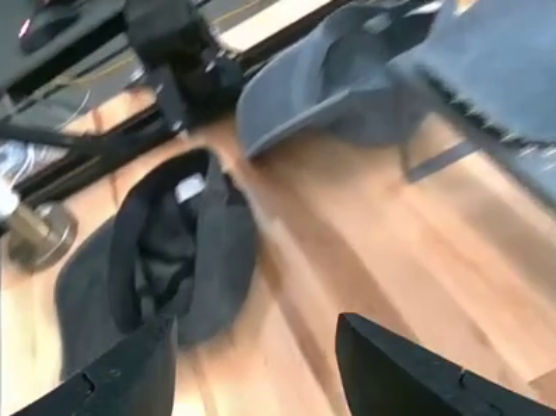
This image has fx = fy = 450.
Query: Would you say the hat at column 163, row 264 is left or right of the gripper? Return JSON.
Result: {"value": "left"}
Query: What forward advance puts the fingertips level with the hat at column 163, row 264? [inches] Roughly is fine. Return JSON.
Result: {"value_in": 14}
